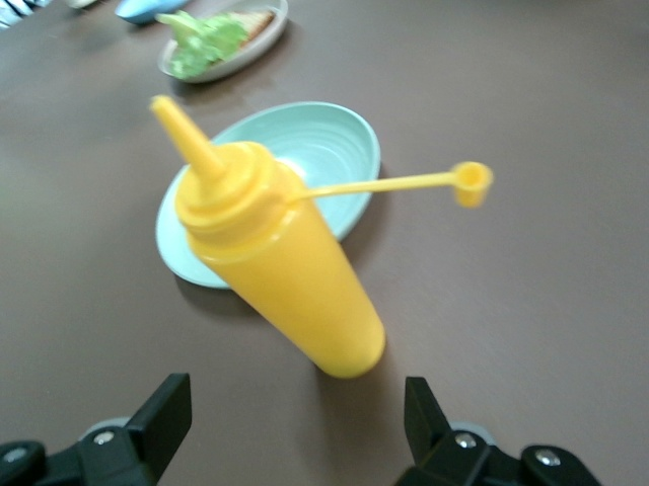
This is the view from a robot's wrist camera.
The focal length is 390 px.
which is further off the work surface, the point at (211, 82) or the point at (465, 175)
the point at (465, 175)
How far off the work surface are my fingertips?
6.7 cm
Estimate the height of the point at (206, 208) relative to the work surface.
15.0 cm
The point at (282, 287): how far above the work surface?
11.1 cm
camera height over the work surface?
22.1 cm
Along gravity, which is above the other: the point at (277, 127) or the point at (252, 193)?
the point at (252, 193)
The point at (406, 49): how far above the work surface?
0.0 cm
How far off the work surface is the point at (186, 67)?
3.4 cm
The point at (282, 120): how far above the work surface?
1.9 cm
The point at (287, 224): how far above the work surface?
13.6 cm
